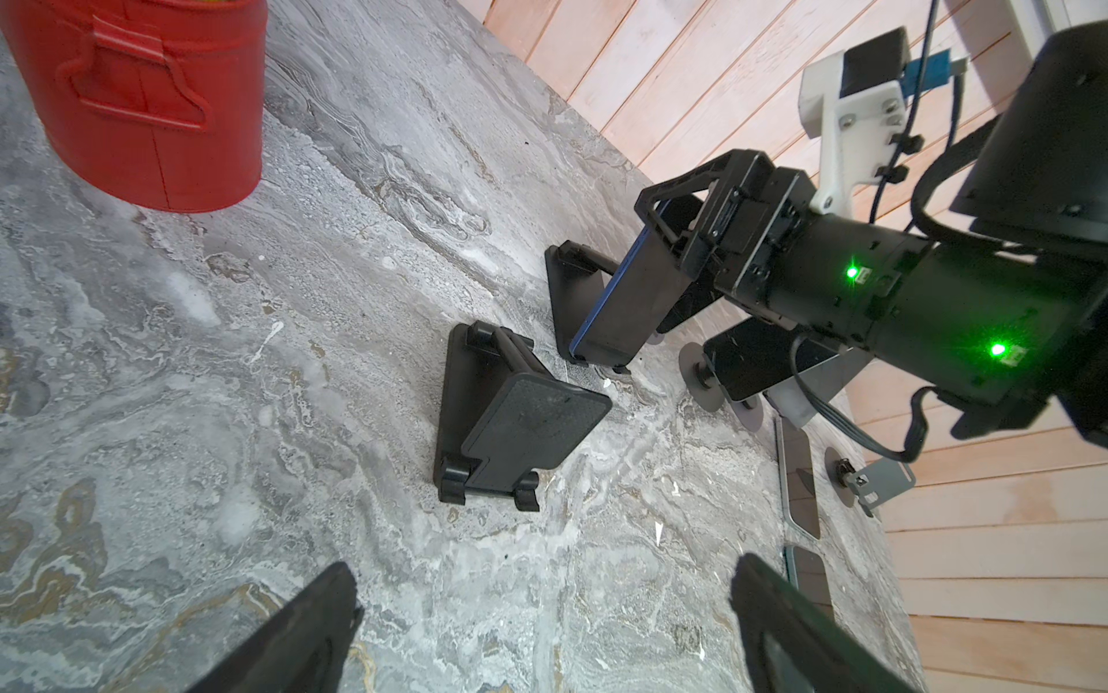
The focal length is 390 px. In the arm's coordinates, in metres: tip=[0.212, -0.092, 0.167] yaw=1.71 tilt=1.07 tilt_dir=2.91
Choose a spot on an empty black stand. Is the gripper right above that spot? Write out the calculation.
Empty black stand: at (509, 414)
Spot straight below the gripper: (373, 584)
Offset right in the image ≈ 0.037 m
Offset up in the image ≈ 0.075 m
Image right, in the arm's axes = (cos(yaw), sin(yaw)) = (cos(1.71), sin(1.71)) = (-0.139, 0.990)
Image up, in the arm's axes = (-sin(yaw), cos(yaw)) = (-0.990, -0.139)
Move = offset right × image right + offset up × image up = 0.037 × (-0.139, 0.990) + 0.075 × (-0.990, -0.139) = (-0.079, 0.026) m
Goal = tip + move = (0.212, -0.092) + (-0.079, 0.026) = (0.133, -0.066) m
Distance to move = √((-0.079)² + 0.026²) = 0.083 m
Lined up (within 0.02 m)? 0.083 ≥ 0.02, so no
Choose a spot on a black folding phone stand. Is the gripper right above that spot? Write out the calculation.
Black folding phone stand: at (566, 281)
Spot straight below the gripper: (373, 584)
Offset right in the image ≈ 0.134 m
Offset up in the image ≈ 0.247 m
Image right, in the arm's axes = (cos(yaw), sin(yaw)) = (cos(1.71), sin(1.71)) = (-0.139, 0.990)
Image up, in the arm's axes = (-sin(yaw), cos(yaw)) = (-0.990, -0.139)
Move = offset right × image right + offset up × image up = 0.134 × (-0.139, 0.990) + 0.247 × (-0.990, -0.139) = (-0.263, 0.098) m
Goal = tip + move = (0.212, -0.092) + (-0.263, 0.098) = (-0.051, 0.006) m
Distance to move = √((-0.263)² + 0.098²) = 0.281 m
Lined up (within 0.02 m)? 0.281 ≥ 0.02, so no
